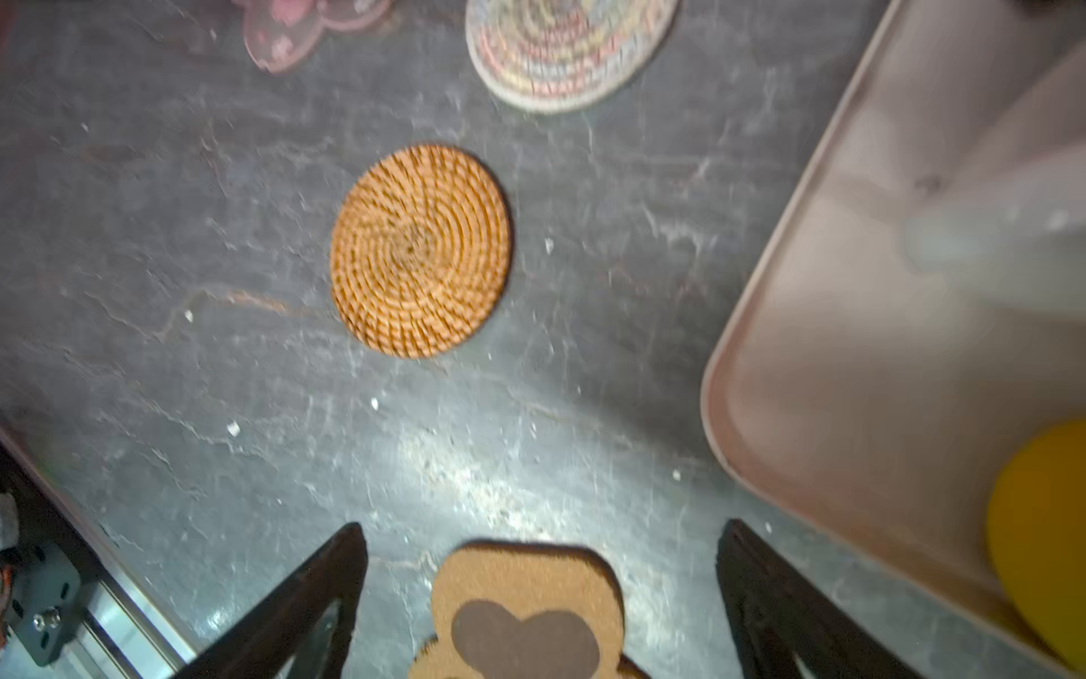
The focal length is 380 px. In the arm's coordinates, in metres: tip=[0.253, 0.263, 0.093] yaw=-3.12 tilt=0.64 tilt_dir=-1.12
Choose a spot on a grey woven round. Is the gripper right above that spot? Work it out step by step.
Grey woven round: pixel (556, 52)
Going straight down, the gripper lands at: (586, 467)
Offset right in the picture: about -0.010 m
Offset up in the picture: about 0.185 m
Picture right, in the arm's axes = (cos(yaw), sin(yaw)) = (cos(-3.12), sin(-3.12)) = (-1.000, -0.022)
Picture up, in the arm's axes = (-sin(yaw), cos(yaw)) = (0.022, -1.000)
Move = offset right * picture right + offset up * picture up = -0.010 * (-1.000, -0.022) + 0.185 * (0.022, -1.000) = (0.014, -0.185) m
Goal = tip + move = (0.253, 0.263) + (0.014, -0.185) = (0.267, 0.078) m
Distance to move = sqrt(0.014^2 + (-0.185)^2) = 0.186 m
Lined up (within 0.02 m)? 0.186 >= 0.02, so no
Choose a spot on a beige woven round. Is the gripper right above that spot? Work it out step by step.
Beige woven round: pixel (420, 236)
Going straight down, the gripper lands at: (586, 467)
Offset right in the picture: about -0.084 m
Offset up in the picture: about 0.107 m
Picture right, in the arm's axes = (cos(yaw), sin(yaw)) = (cos(-3.12), sin(-3.12)) = (-1.000, -0.022)
Picture up, in the arm's axes = (-sin(yaw), cos(yaw)) = (0.022, -1.000)
Move = offset right * picture right + offset up * picture up = -0.084 * (-1.000, -0.022) + 0.107 * (0.022, -1.000) = (0.086, -0.105) m
Goal = tip + move = (0.253, 0.263) + (0.086, -0.105) = (0.339, 0.158) m
Distance to move = sqrt(0.086^2 + (-0.105)^2) = 0.136 m
Lined up (within 0.02 m)? 0.136 >= 0.02, so no
